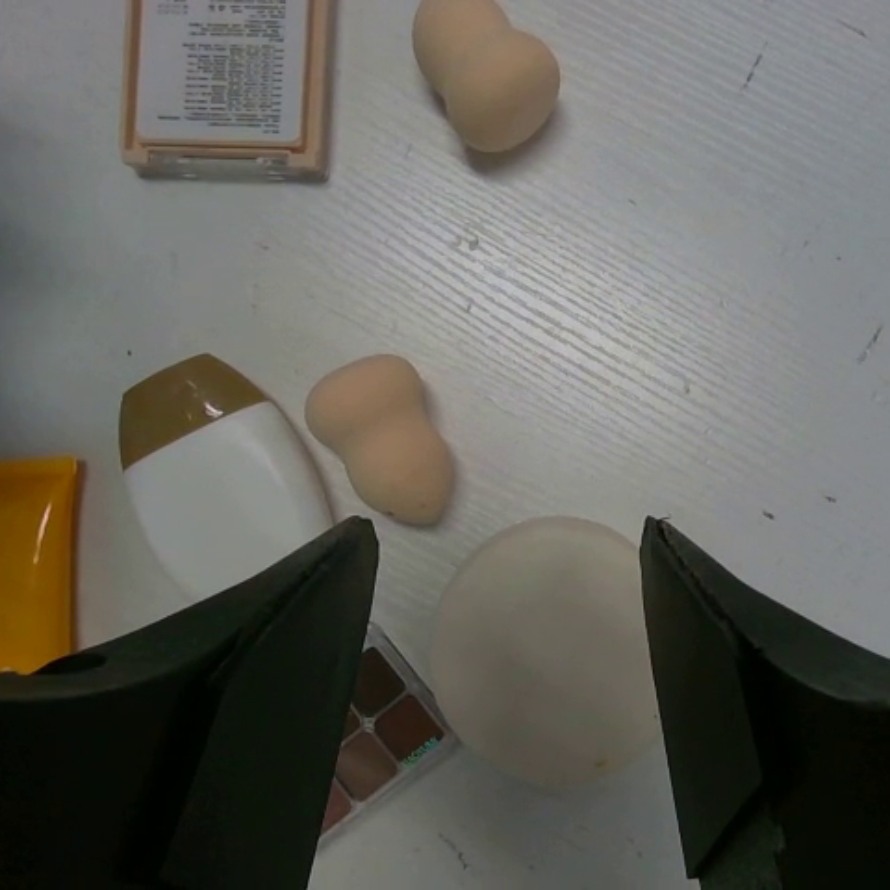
1. To swap the orange tube and the square compact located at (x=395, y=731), which way should someone at the camera slide the orange tube, left or right?
right
2. Ranking the objects by how close they appear to the image's bottom edge, closest first, does the square compact rank above the orange tube?
yes
3. To centre the orange tube in the shot, which way should the camera pan, left or right?
left
4. From the camera's perspective, should a hand pushing the square compact sideways away from the gripper start on its left or right side?
right
